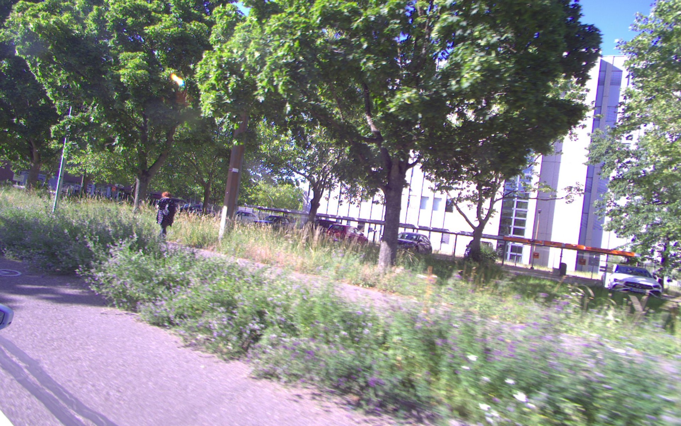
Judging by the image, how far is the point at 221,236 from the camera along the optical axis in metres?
11.1

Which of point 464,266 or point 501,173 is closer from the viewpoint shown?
point 501,173

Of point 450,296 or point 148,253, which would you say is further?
point 450,296

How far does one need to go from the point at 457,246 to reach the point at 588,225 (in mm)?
16074

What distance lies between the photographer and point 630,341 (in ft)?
18.8

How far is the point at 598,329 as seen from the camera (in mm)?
6082

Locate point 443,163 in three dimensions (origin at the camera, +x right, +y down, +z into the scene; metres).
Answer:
(3.66, -2.04, 12.60)

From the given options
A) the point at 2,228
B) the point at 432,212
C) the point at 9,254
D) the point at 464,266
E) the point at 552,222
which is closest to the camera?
the point at 9,254

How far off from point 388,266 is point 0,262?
7.84 meters

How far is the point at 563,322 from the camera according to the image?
251 inches

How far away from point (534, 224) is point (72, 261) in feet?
159

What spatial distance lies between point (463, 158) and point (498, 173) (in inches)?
89.5

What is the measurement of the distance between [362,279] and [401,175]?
9.85ft

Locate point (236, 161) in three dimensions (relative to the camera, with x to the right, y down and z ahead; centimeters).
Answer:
(-374, -208, 1238)

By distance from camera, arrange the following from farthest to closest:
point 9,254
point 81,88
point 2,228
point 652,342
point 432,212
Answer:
point 432,212, point 81,88, point 2,228, point 9,254, point 652,342

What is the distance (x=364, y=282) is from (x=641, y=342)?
506 cm

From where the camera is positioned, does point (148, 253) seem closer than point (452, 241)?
Yes

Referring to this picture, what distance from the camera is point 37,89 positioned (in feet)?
57.9

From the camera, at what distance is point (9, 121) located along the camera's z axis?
60.4 feet

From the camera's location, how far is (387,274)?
8758mm

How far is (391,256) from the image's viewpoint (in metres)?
9.26

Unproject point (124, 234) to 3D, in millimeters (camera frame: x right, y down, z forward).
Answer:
(-3898, 207, 6265)

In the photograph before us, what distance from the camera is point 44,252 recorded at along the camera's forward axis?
616cm
